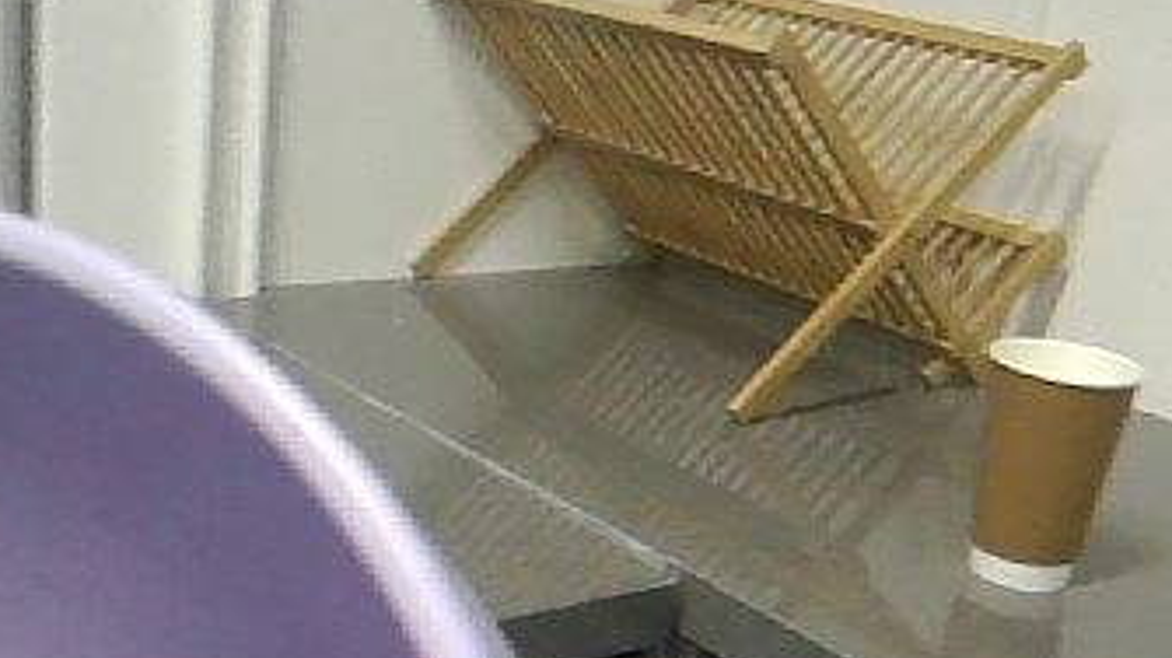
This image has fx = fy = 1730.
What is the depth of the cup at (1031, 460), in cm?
104.5
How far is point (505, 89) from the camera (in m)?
1.571
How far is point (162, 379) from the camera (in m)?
0.127
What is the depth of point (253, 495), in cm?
13.8
